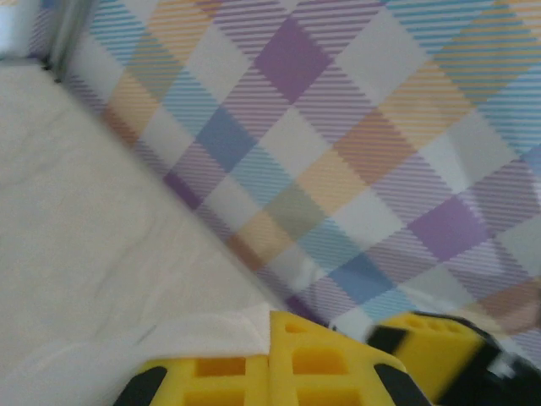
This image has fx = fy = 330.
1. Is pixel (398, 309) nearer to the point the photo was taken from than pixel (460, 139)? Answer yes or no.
no
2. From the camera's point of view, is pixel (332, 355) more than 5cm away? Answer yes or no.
yes
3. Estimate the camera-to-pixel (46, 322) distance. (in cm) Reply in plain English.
Measured from the camera, pixel (46, 322) is 36.0cm away.
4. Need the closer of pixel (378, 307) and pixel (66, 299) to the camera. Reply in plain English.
Comparing how far pixel (378, 307) and pixel (66, 299) are from the camera, the nearer is pixel (66, 299).
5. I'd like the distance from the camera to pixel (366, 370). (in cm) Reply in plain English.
In camera coordinates, pixel (366, 370) has a depth of 6.1cm.
